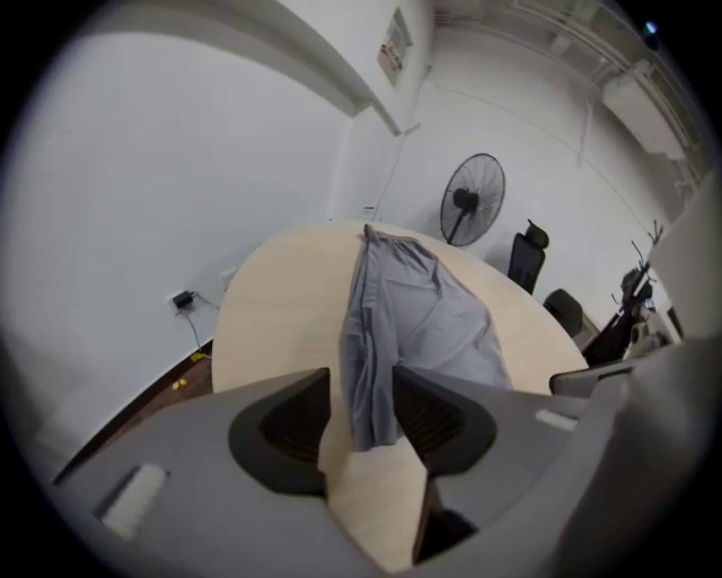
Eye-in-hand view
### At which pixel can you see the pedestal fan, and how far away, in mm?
column 465, row 199, 1136 mm

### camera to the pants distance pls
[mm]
239

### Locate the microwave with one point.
not found

